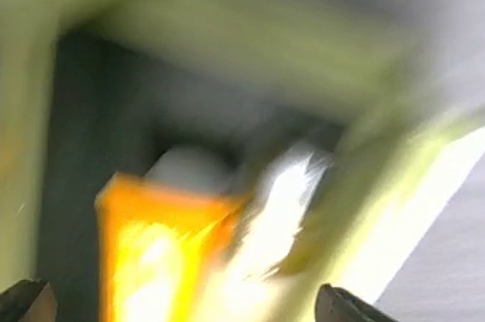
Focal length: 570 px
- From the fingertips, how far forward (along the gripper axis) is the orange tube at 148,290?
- 1.9 inches
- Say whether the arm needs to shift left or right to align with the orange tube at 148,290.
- left
